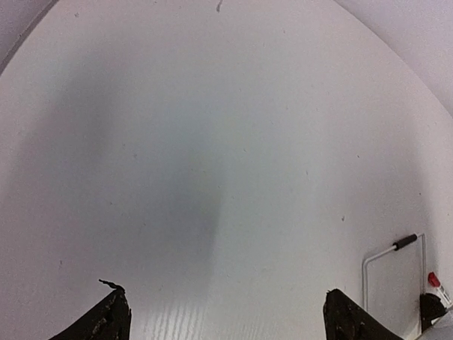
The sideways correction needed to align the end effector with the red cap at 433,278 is 324 mm to the right.
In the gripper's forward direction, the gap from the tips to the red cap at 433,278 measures 132 mm.
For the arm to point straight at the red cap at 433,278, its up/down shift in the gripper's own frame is 188 mm down.
